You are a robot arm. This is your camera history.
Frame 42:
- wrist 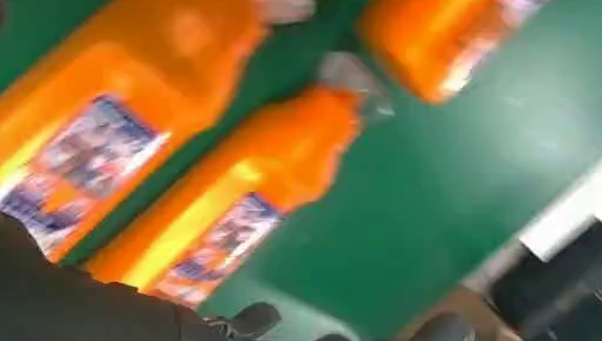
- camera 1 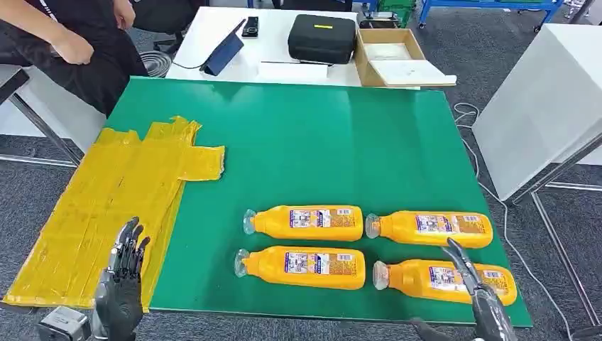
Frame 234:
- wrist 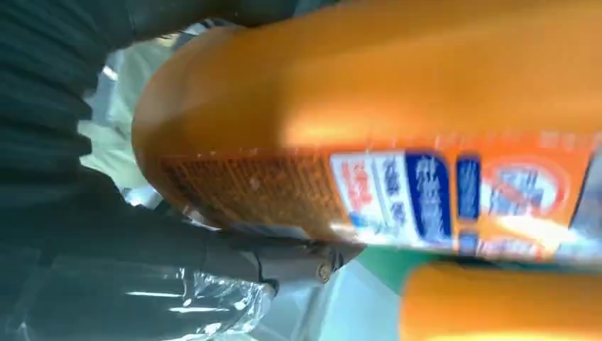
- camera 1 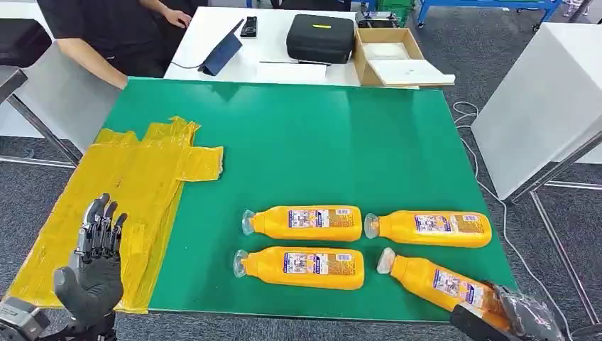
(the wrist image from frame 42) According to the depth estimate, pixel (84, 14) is 30 cm from the camera.
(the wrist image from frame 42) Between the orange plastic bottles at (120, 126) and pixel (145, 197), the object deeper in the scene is pixel (145, 197).
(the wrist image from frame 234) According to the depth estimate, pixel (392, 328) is 124 cm from the camera.
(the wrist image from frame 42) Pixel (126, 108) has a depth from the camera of 28 cm.
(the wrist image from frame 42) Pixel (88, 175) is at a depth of 29 cm.
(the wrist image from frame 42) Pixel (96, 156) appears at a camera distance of 29 cm.
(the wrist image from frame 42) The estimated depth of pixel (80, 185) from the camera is 29 cm.
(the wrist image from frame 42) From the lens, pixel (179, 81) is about 29 cm away.
